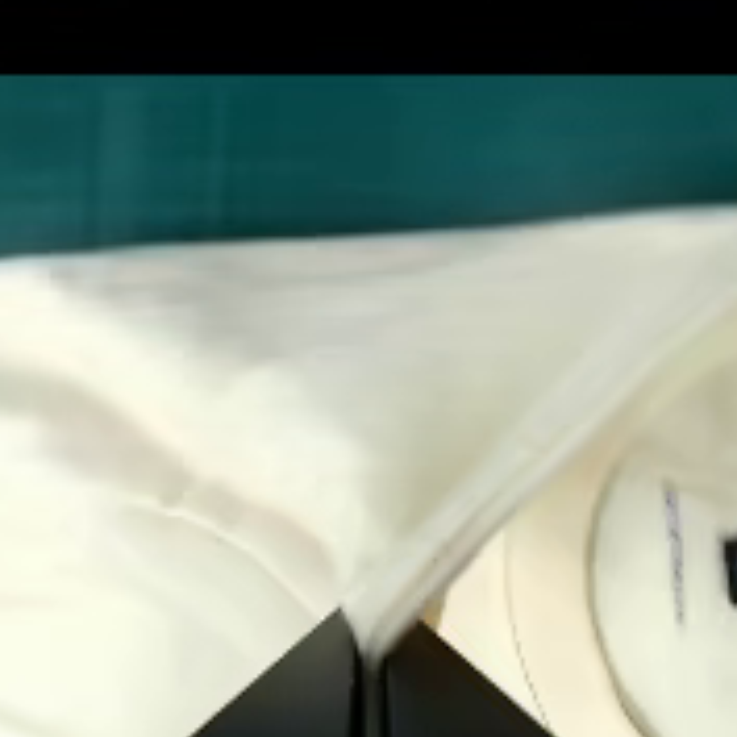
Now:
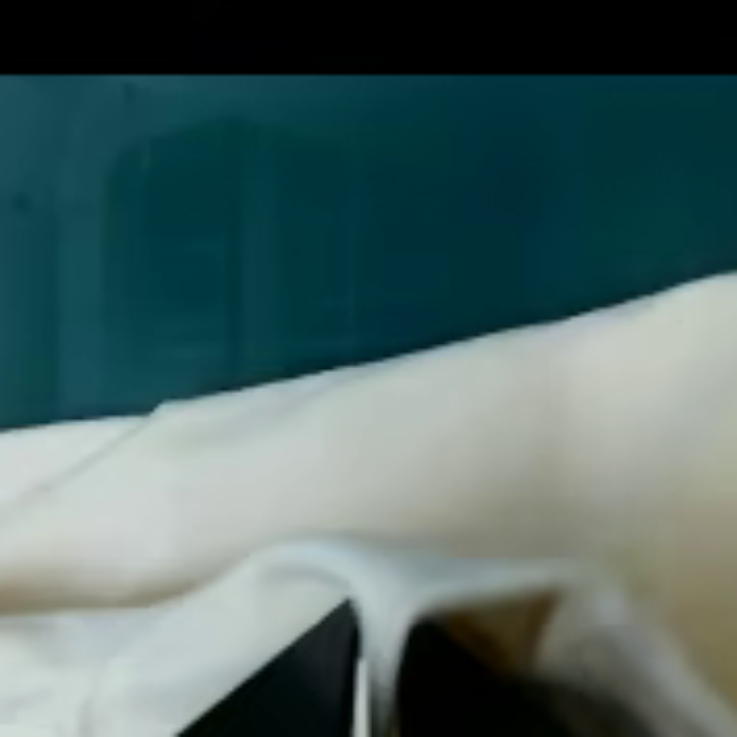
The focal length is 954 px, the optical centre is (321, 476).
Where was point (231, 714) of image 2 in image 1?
on the gripper
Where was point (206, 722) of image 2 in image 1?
on the gripper
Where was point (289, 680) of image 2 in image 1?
on the gripper
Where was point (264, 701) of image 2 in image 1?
on the gripper
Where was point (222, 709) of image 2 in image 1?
on the gripper
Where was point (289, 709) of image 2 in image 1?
on the gripper
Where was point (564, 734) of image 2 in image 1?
on the gripper
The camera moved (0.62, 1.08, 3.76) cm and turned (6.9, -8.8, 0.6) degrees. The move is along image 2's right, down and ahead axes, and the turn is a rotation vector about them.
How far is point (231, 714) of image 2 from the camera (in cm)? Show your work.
In image 1: it moves with the camera, so can't triangulate
Depth by eye ~ 12.0 cm
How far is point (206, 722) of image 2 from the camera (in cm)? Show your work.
In image 1: it moves with the camera, so can't triangulate
Depth by eye ~ 11.8 cm
